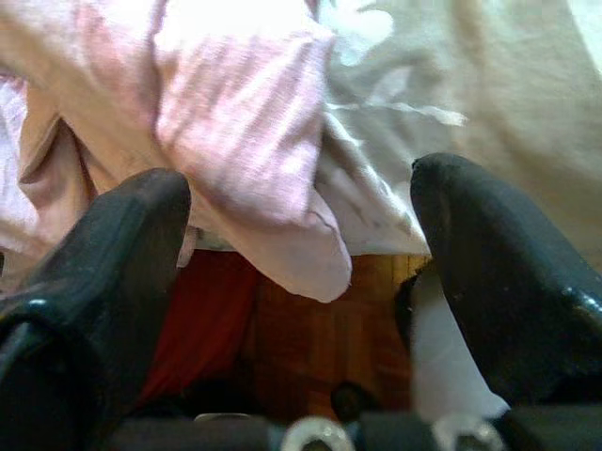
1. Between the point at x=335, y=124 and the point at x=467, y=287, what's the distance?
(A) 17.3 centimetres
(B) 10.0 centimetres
(B)
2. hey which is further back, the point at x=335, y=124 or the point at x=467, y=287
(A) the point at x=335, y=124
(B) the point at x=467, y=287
(A)
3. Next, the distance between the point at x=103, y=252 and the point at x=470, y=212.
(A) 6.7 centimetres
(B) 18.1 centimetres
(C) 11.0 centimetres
(A)
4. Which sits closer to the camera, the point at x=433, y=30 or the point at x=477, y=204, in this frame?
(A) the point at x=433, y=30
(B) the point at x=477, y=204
(B)
